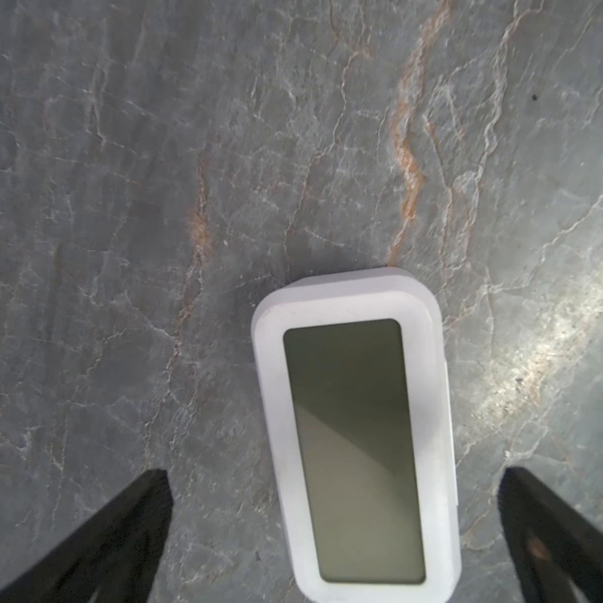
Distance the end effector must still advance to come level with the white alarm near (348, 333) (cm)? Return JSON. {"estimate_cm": 4.0}
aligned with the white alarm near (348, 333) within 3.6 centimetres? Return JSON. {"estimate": true}
